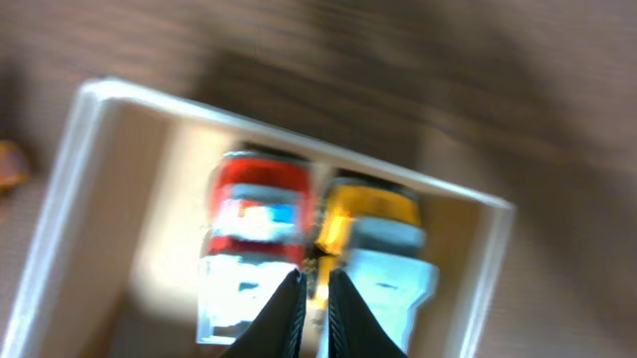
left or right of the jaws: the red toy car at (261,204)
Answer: Left, that's it.
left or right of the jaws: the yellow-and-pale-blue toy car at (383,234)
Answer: Right, that's it.
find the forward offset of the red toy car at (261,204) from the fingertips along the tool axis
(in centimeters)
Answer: 6.9 centimeters in the pointing direction.
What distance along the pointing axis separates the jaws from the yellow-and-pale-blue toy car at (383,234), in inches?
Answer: About 2.6 inches, forward only.
